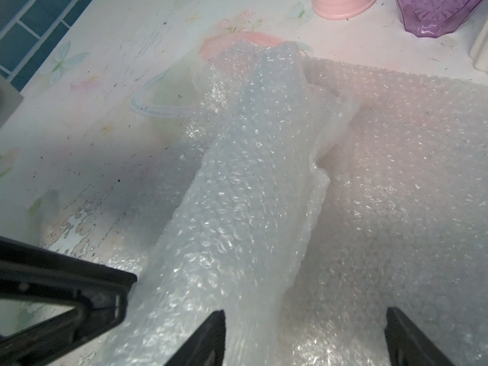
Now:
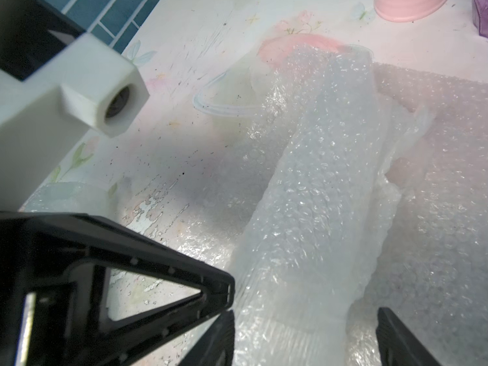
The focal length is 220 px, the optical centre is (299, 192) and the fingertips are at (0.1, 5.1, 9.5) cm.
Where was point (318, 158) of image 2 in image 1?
[240, 147]
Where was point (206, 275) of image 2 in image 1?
[82, 288]
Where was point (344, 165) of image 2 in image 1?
[268, 152]
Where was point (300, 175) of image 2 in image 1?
[221, 165]
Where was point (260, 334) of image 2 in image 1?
[168, 337]
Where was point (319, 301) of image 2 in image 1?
[238, 294]
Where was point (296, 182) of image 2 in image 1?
[216, 172]
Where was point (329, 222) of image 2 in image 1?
[250, 211]
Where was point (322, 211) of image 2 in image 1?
[242, 200]
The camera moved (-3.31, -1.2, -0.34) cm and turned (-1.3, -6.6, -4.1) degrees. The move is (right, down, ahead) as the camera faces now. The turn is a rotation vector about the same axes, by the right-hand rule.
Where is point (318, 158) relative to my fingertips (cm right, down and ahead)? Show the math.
Match in image 1: (240, 147)
Lens distortion: small
Without the rotation = (240, 147) rotated by (1.3, 6.6, 4.1) degrees = (270, 140)
Parallax in x = 270 - 318 = -48 px
Pixels from centre = 270 - 299 = -29 px
Depth = (focal length * move right - pixels from centre * move ahead) / parallax = (220 * (-3.31) - (-29) * (-0.34)) / (-48) = (-728.2 - 9.86) / (-48) = -738.06 / (-48) = 15.4 cm
Right of the camera ≈ 1.4 cm
Down from the camera ≈ -2.2 cm
Offset = (right, down, depth) - fingertips = (1.4, -2.2, 15.4) - (0.1, 5.1, 9.5) = (1.3, -7.3, 5.9) cm
Would closing now pinch that exact spot? no
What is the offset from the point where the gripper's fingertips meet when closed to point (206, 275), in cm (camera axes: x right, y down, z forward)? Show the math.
Match in image 1: (82, 288)
Lens distortion: small
Without the rotation = (82, 288) rotated by (1.3, 6.6, 4.1) degrees = (123, 260)
Parallax in x = 123 - 206 = -83 px
Pixels from centre = 123 - 299 = -176 px
Depth = (focal length * move right - pixels from centre * move ahead) / parallax = (220 * (-3.31) - (-176) * (-0.34)) / (-83) = (-728.2 - 59.84) / (-83) = -788.04 / (-83) = 9.5 cm
Right of the camera ≈ -4.0 cm
Down from the camera ≈ 3.3 cm
Offset = (right, down, depth) - fingertips = (-4.0, 3.3, 9.5) - (0.1, 5.1, 9.5) = (-4.1, -1.8, 0.0) cm
Would closing now pinch that exact spot? maybe
